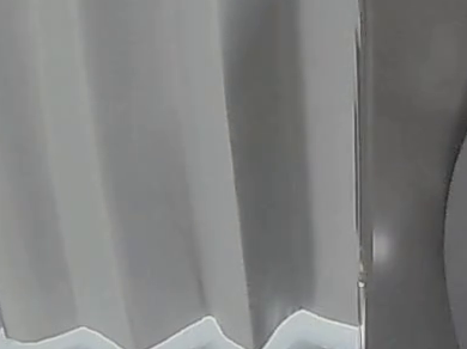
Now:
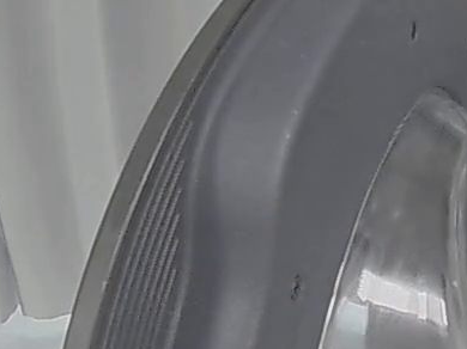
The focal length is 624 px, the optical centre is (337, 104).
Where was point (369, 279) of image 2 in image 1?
moved
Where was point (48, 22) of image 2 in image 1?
[27, 28]
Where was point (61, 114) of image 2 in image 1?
[42, 126]
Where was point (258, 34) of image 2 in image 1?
moved
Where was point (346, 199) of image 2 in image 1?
moved
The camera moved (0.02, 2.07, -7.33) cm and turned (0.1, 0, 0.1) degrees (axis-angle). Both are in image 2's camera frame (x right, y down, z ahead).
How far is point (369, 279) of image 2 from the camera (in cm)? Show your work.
Same point in image 1: it moved, so can't triangulate
Depth ≈ 22.4 cm
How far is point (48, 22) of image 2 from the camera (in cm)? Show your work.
Same point in image 1: (27, 28)
Lens distortion: too large to triangulate
Depth ≈ 96.2 cm
